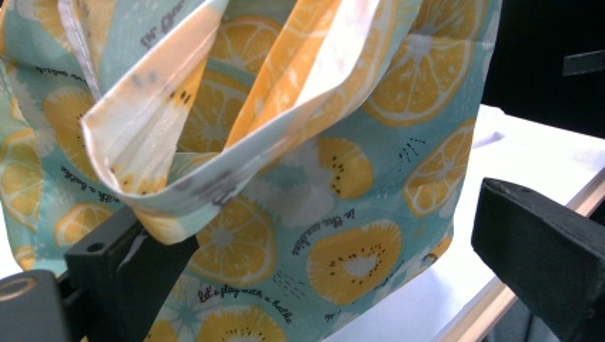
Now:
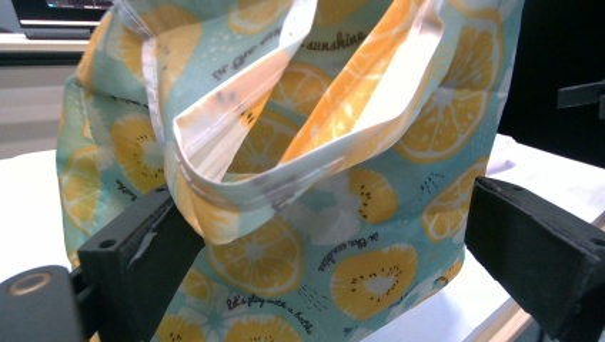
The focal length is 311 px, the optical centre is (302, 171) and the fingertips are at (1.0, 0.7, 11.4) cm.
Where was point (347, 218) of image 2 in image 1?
[319, 195]
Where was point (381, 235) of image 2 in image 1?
[358, 212]
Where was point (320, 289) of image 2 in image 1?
[296, 275]
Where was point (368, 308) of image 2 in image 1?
[350, 292]
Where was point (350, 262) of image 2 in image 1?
[326, 244]
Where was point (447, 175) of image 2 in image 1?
[429, 141]
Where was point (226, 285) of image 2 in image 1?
[195, 276]
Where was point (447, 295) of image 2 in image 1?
[436, 271]
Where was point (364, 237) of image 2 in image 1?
[339, 215]
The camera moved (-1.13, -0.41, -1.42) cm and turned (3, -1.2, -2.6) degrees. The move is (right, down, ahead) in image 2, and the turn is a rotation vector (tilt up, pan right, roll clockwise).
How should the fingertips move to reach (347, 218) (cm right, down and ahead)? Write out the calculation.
Same point in image 1: (319, 195)
Lens distortion: small
Without the rotation = (319, 195) rotated by (-3, 1.2, 2.6) degrees = (324, 212)
Shift in x = 324 - 347 = -23 px
Pixels from centre = 324 - 302 = 22 px
Depth = (focal length * move right - pixels from centre * move ahead) / shift = (311 * (-1.13) - 22 * (-1.42)) / (-23) = (-351.43 - (-31.24)) / (-23) = -320.19 / (-23) = 13.9 cm
Right of the camera = (x - centre x) * depth / focal length = (347 - 302) * 13.9 / 311 = 2.0 cm
Down from the camera = (y - centre y) * depth / focal length = (218 - 171) * 13.9 / 311 = 2.1 cm
From the fingertips = (right, down, depth) - fingertips = (2.0, 2.1, 13.9) - (1.0, 0.7, 11.4) = (1.0, 1.4, 2.5) cm
Between the fingers? no
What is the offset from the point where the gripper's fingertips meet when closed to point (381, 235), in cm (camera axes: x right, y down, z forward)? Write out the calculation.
Same point in image 1: (358, 212)
Lens distortion: small
Without the rotation = (358, 212) rotated by (-3, 1.2, 2.6) degrees = (363, 232)
Shift in x = 363 - 381 = -18 px
Pixels from centre = 363 - 302 = 61 px
Depth = (focal length * move right - pixels from centre * move ahead) / shift = (311 * (-1.13) - 61 * (-1.42)) / (-18) = (-351.43 - (-86.62)) / (-18) = -264.81 / (-18) = 14.7 cm
Right of the camera = (x - centre x) * depth / focal length = (381 - 302) * 14.7 / 311 = 3.7 cm
Down from the camera = (y - centre y) * depth / focal length = (235 - 171) * 14.7 / 311 = 3.0 cm
From the fingertips = (right, down, depth) - fingertips = (3.7, 3.0, 14.7) - (1.0, 0.7, 11.4) = (2.7, 2.3, 3.3) cm
Between the fingers? no
